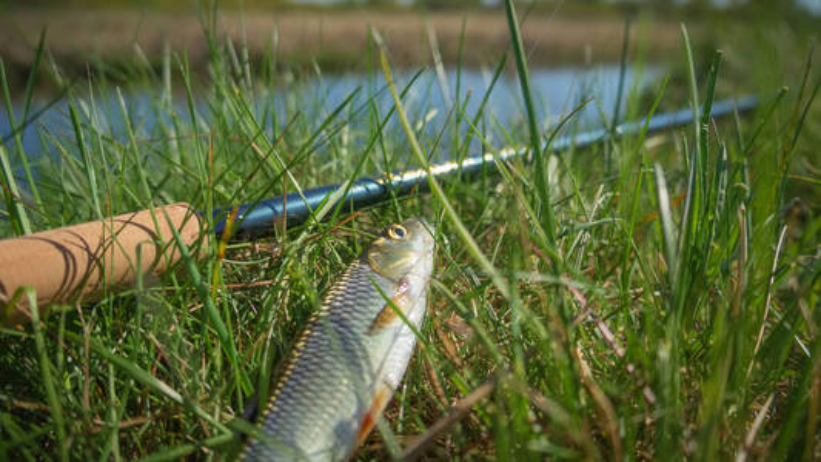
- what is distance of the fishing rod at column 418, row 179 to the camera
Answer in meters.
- The fishing rod at column 418, row 179 sits 0.407 m from the camera.
